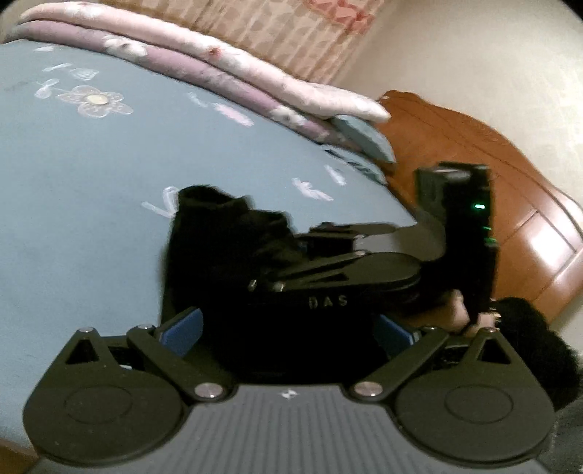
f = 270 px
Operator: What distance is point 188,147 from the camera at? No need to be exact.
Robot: 0.5 metres
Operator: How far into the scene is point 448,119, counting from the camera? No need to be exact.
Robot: 1.2 metres
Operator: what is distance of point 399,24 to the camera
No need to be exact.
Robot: 1.7 metres
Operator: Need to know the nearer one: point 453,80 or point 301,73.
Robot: point 453,80
